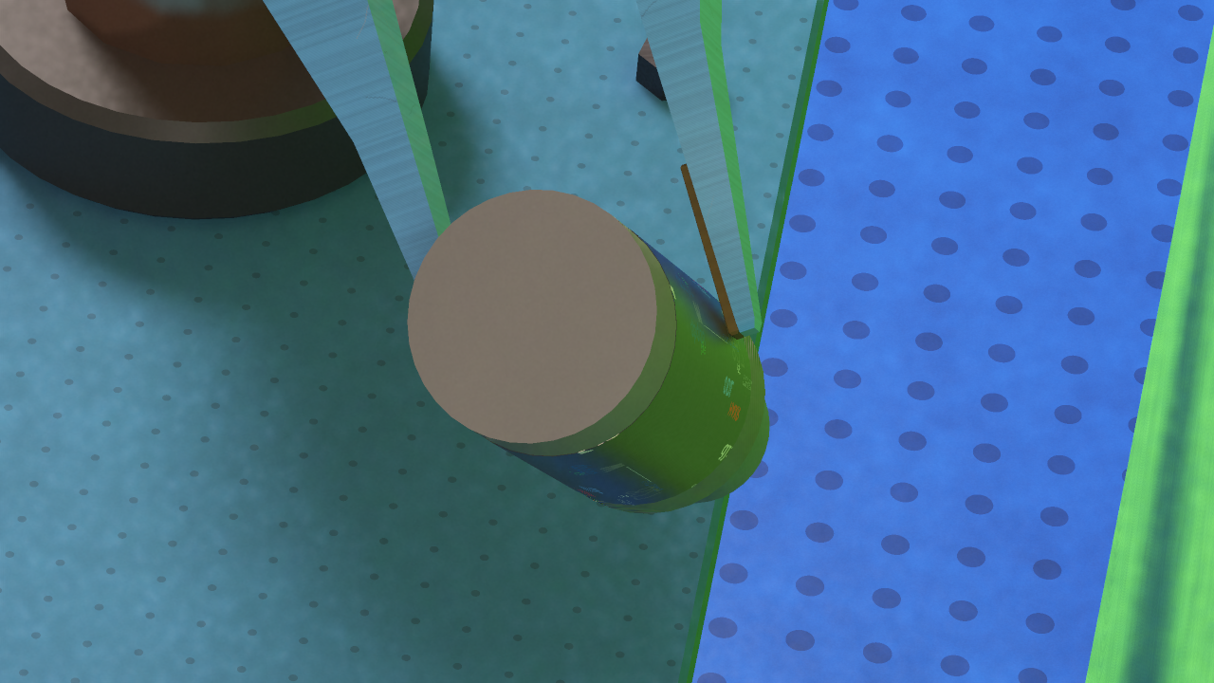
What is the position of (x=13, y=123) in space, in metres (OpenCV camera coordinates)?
(-0.162, -0.060, 1.436)

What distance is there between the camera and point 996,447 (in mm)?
2352

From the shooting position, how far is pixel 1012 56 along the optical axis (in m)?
2.556

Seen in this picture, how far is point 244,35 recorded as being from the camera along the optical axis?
4.688 feet

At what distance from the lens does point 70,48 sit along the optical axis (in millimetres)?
1434

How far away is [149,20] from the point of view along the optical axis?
1423mm

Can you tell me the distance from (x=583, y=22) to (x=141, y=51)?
146 mm

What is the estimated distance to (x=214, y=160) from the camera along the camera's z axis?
1.420 m

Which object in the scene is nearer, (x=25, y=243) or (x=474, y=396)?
(x=474, y=396)

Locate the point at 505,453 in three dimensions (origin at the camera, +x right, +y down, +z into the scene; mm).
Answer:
(-27, 30, 1380)

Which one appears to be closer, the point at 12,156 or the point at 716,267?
the point at 716,267

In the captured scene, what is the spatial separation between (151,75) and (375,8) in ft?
1.433

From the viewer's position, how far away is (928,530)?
2310 mm

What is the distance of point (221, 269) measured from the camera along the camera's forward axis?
142.4 centimetres

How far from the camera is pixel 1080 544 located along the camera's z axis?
231.0 cm

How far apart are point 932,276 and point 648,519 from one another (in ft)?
3.542

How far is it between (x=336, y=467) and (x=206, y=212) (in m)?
0.099

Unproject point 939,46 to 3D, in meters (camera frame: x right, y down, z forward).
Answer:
(0.162, -0.144, 2.557)

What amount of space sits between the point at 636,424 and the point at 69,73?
0.527 meters

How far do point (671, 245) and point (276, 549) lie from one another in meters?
0.163

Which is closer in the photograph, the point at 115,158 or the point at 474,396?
the point at 474,396
